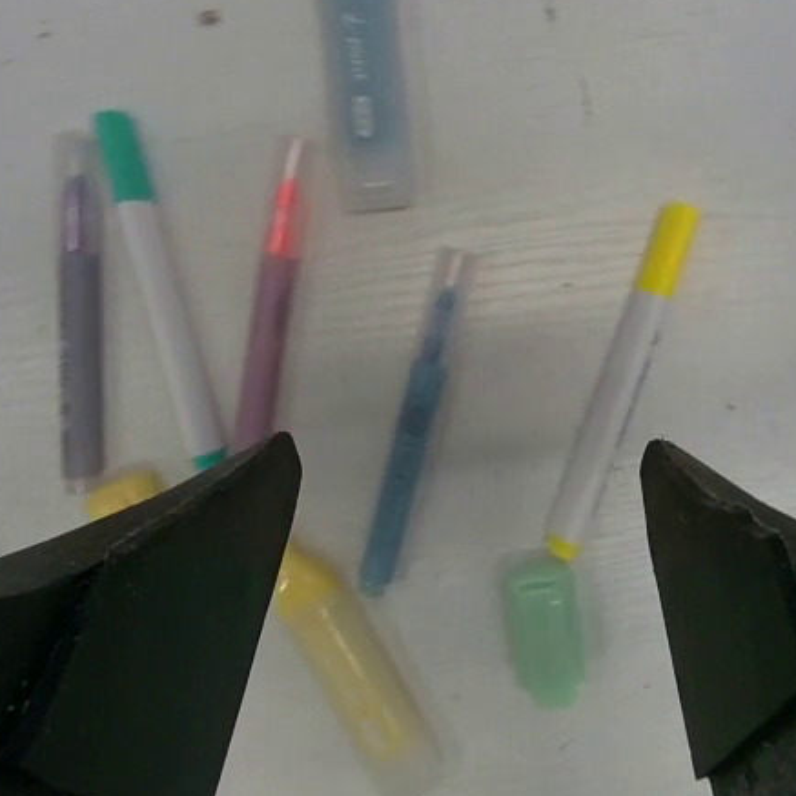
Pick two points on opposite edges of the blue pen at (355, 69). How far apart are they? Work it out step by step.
True size ≈ 2.5 cm
Opposite edges: (326, 73), (400, 65)
Apparent size = √((400 - 326)² + (73 - 65)²) = 74 px
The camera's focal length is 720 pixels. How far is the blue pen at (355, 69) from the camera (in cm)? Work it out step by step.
Depth = focal length · true size / apparent size = 720 · 2.5 / 74 = 24.3 cm
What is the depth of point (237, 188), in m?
0.24
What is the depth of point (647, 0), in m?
0.23
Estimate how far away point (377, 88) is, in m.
0.23
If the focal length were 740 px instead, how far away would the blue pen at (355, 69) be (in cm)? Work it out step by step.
Depth = focal length · true size / apparent size = 740 · 2.5 / 74 = 25.0 cm
